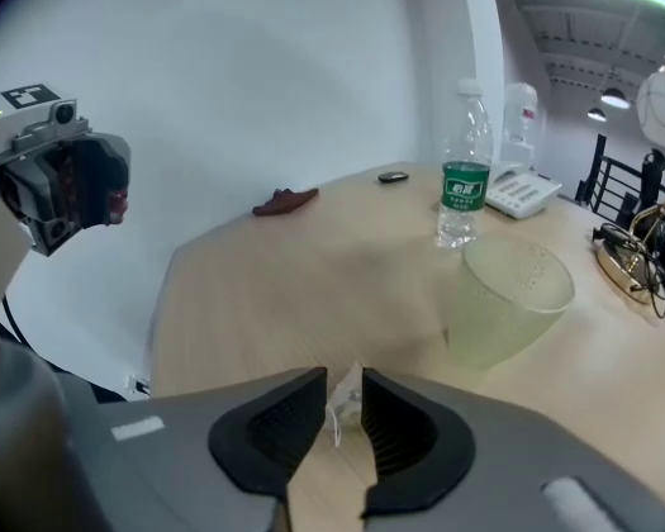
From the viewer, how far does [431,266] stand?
240 mm

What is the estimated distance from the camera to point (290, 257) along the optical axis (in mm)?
328

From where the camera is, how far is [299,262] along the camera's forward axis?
0.310 m

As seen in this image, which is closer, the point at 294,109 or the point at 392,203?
the point at 392,203

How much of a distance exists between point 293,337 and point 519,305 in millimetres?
202

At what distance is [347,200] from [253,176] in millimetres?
326

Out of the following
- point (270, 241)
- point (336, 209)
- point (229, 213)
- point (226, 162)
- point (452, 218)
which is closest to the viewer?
point (452, 218)

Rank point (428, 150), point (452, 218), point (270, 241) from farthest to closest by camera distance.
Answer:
point (428, 150), point (270, 241), point (452, 218)

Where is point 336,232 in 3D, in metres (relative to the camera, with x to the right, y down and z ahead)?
(0.007, -0.065, 0.367)

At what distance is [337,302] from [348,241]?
0.457 feet

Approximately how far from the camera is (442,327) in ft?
0.549

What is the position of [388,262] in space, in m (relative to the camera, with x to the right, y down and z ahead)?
(0.079, -0.005, 0.264)

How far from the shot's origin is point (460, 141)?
0.181m

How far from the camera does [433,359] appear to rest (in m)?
0.145

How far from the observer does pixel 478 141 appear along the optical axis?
17.0 cm

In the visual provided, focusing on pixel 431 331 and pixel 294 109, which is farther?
pixel 294 109

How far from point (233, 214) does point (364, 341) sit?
0.600m

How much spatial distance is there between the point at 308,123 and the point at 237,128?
236mm

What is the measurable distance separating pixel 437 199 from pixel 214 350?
523 millimetres

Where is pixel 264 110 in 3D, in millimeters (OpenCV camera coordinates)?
(-218, -482, 495)

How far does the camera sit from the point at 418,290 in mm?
213

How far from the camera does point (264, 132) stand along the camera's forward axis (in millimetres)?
528

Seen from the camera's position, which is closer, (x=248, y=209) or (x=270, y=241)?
(x=270, y=241)
